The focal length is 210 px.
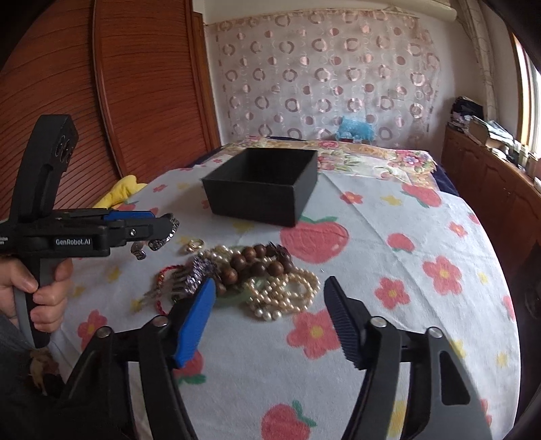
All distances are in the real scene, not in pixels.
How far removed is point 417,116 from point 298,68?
4.095 ft

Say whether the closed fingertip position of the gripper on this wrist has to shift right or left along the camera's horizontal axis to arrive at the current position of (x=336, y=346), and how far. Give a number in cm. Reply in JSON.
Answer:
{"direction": "right", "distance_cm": 5.1}

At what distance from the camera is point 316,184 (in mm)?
333

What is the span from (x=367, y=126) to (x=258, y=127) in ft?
3.82

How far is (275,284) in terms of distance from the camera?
0.570ft

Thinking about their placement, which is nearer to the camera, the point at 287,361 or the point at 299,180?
the point at 287,361

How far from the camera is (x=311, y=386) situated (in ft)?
0.38

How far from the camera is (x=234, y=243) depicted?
0.24 meters

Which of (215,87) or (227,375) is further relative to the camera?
(215,87)

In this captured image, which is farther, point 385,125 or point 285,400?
point 385,125

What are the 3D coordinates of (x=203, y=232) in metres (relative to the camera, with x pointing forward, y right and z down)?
(0.268, -0.088, 0.006)

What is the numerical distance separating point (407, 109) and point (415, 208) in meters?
1.93

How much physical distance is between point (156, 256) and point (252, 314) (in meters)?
0.15

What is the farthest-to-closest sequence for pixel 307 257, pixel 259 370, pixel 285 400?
pixel 307 257
pixel 259 370
pixel 285 400

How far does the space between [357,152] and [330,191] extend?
3.537 ft

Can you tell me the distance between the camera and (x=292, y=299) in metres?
0.17

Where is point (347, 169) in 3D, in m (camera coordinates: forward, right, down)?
(1.022, 0.409, -0.308)

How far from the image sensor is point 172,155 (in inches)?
42.32

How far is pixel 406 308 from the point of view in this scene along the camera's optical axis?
0.486ft

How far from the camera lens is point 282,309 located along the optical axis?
0.17m

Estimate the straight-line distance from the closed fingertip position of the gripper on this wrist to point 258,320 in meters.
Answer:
0.06

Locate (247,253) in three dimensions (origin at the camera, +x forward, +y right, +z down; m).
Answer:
(0.178, -0.019, 0.022)

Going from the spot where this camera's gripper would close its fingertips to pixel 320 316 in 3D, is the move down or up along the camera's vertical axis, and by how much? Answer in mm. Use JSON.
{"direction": "down", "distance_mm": 38}

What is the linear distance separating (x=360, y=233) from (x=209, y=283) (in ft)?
0.63

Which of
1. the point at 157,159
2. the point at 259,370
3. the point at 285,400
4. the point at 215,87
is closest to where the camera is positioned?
the point at 285,400

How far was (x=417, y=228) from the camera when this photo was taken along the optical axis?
224 mm

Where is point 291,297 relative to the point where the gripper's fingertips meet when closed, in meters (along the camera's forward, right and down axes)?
(0.044, 0.018, 0.023)
